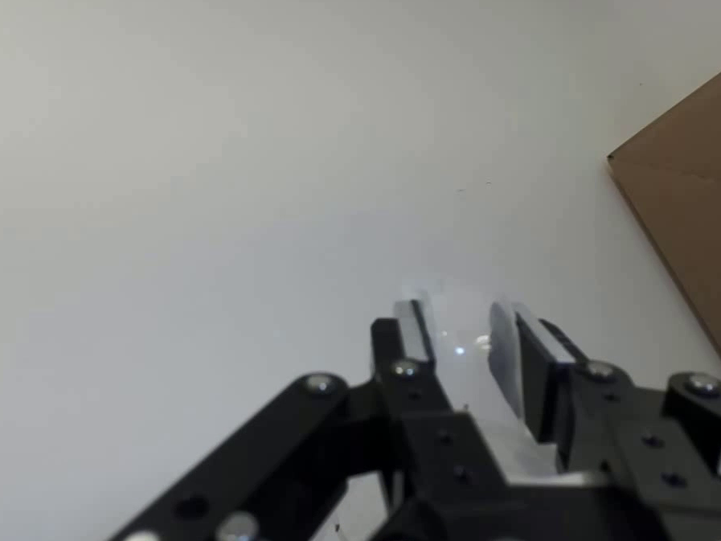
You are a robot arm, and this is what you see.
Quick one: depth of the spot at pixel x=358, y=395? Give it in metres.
Approximately 0.125 m.
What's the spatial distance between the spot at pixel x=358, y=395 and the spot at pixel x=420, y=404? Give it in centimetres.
Best guess: 1.9 cm.
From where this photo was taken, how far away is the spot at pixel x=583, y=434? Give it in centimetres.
Looks like 10.4 cm.
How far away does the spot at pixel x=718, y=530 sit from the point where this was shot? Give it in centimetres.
I'd say 7.5 cm.
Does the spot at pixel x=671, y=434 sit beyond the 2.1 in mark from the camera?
Yes.
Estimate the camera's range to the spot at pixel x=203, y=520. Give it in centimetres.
Around 8.5 cm.
